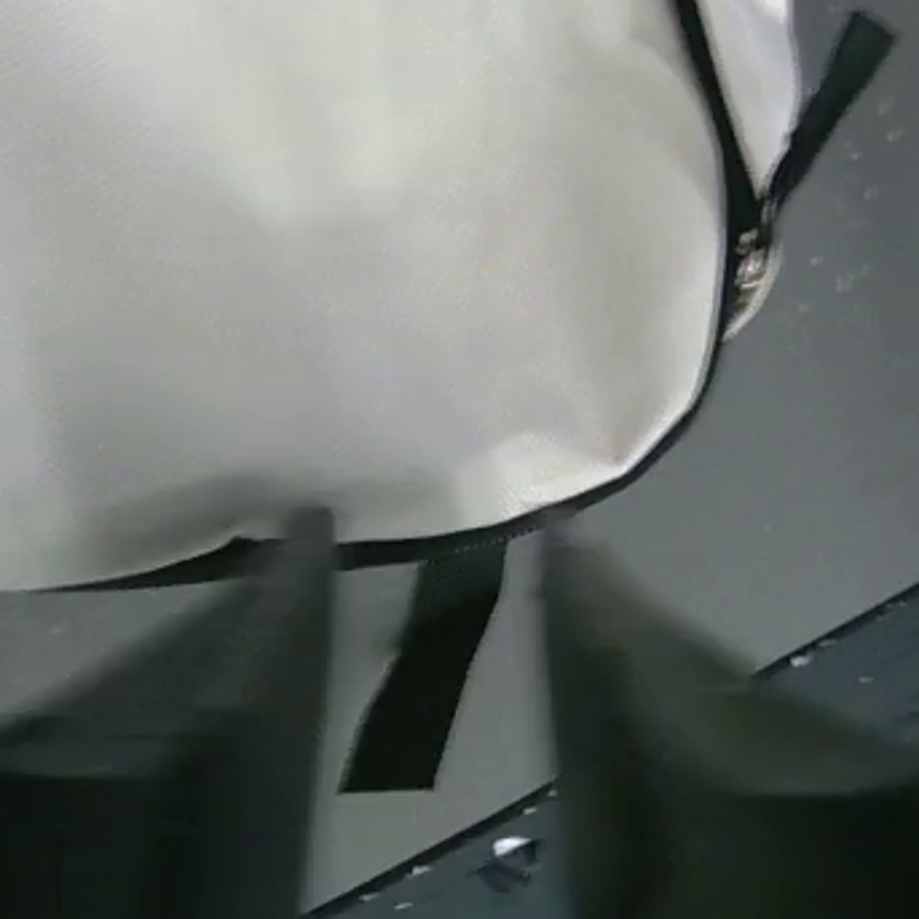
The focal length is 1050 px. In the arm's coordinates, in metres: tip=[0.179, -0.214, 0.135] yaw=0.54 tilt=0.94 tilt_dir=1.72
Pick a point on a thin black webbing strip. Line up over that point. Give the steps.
Thin black webbing strip: at (397, 748)
Where the gripper would land: (325, 501)
Error right in the image ~ 0.052 m
Error up in the image ~ -0.081 m
Image right, in the arm's axes = (cos(yaw), sin(yaw)) = (cos(0.54), sin(0.54)) = (0.858, 0.514)
Image up, in the arm's axes = (-sin(yaw), cos(yaw)) = (-0.514, 0.858)
Move = error right * image right + error up * image up = 0.052 * (0.858, 0.514) + (-0.081) * (-0.514, 0.858) = (0.086, -0.043) m
Target = tip + move = (0.179, -0.214) + (0.086, -0.043) = (0.265, -0.257) m
Distance to move = sqrt(0.086**2 + (-0.043)**2) = 0.096 m
Lined up already (within 0.02 m)? 0.096 >= 0.02, so no
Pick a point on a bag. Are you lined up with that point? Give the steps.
Bag: at (95, 164)
Where the gripper would land: (325, 501)
Error right in the image ~ -0.040 m
Error up in the image ~ 0.056 m
Image right, in the arm's axes = (cos(yaw), sin(yaw)) = (cos(0.54), sin(0.54)) = (0.858, 0.514)
Image up, in the arm's axes = (-sin(yaw), cos(yaw)) = (-0.514, 0.858)
Move = error right * image right + error up * image up = -0.040 * (0.858, 0.514) + 0.056 * (-0.514, 0.858) = (-0.063, 0.027) m
Target = tip + move = (0.179, -0.214) + (-0.063, 0.027) = (0.116, -0.187) m
Distance to move = sqrt((-0.063)**2 + 0.027**2) = 0.069 m
Lined up (within 0.02 m)? 0.069 >= 0.02, so no
